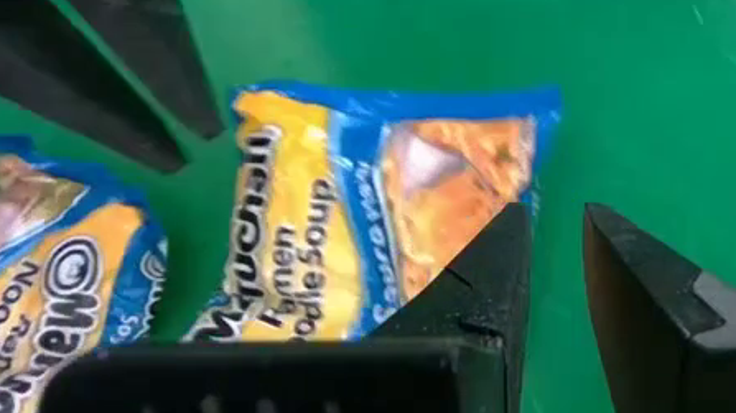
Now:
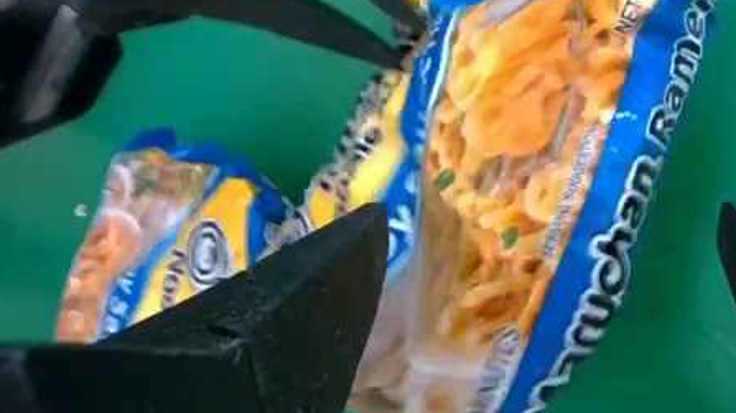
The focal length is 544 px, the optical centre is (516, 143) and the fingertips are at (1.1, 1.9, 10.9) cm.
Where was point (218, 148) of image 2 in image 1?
[95, 170]
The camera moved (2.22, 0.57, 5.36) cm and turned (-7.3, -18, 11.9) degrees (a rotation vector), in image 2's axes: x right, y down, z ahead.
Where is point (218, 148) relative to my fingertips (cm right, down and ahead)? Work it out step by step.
Same point in image 1: (95, 170)
Lens distortion: small
With the camera's turn undone = (95, 170) rotated by (7.3, 18, -11.9) degrees = (327, 158)
Parallax in x = 327 - 218 = 109 px
Pixels from centre = 327 - 516 = -189 px
Depth = (focal length * move right - pixels from centre * move ahead) / parallax = (544 * 2.22 - (-189) * 5.36) / 109 = (1207.68 - (-1013.04)) / 109 = 2220.72 / 109 = 20.4 cm
Right of the camera = (x - centre x) * depth / focal length = (218 - 516) * 20.4 / 544 = -11.2 cm
Down from the camera = (y - centre y) * depth / focal length = (148 - 143) * 20.4 / 544 = 0.2 cm
From the fingertips = (right, down, depth) - fingertips = (-11.2, 0.2, 20.4) - (1.1, 1.9, 10.9) = (-12.3, -1.7, 9.5) cm
Between the fingers? no
